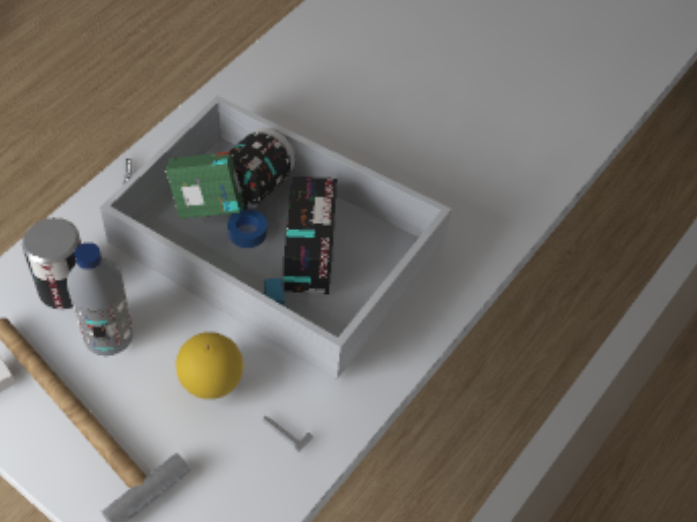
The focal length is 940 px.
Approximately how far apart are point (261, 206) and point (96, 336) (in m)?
0.325

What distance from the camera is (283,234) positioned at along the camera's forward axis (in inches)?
51.40

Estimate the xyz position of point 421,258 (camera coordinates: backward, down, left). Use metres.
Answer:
(-1.249, -0.002, -0.090)

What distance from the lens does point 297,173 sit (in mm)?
1368

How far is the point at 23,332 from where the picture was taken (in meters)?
1.181

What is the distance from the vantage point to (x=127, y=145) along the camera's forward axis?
2.276 m

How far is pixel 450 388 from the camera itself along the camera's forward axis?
1.922 m

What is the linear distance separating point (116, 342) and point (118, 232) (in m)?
0.168

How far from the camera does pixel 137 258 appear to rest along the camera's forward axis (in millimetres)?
1264

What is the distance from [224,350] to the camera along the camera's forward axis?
1.103m

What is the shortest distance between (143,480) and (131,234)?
344mm

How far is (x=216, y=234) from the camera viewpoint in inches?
51.10

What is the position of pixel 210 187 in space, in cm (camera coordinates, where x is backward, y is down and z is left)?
(-123.5, -9.7, 18.3)

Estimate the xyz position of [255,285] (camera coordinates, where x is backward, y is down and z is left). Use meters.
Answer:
(-1.250, 0.032, 0.125)

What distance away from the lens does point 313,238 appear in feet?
3.965
